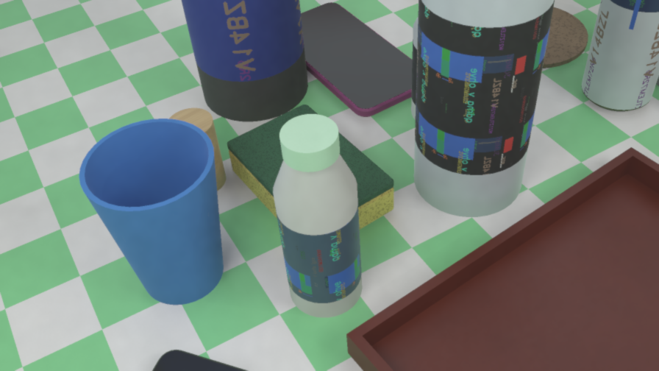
Question: depth from camera for the spot at pixel (528, 258)
Answer in millimeters.
Answer: 457

Question: What is the depth value of the spot at pixel (519, 304)? Answer in millimeters.
Answer: 433

Question: Who's closer to the camera, the cup @ (171, 227) or the phone @ (354, 60)?
Answer: cup

Question: Depth to the spot at pixel (109, 245), please. Answer in millimeters.
Answer: 492

Question: Is the bottle @ (318, 218) nearer to the point the photo was taken from than the spot at pixel (424, 93)? Answer yes or no.
Answer: yes

Question: What distance separates the spot at pixel (541, 119) from the camera? Answer in millimeters.
Answer: 555

Question: Is the spot at pixel (340, 47) farther from the camera than the spot at pixel (184, 294)? Answer yes or no.
Answer: yes

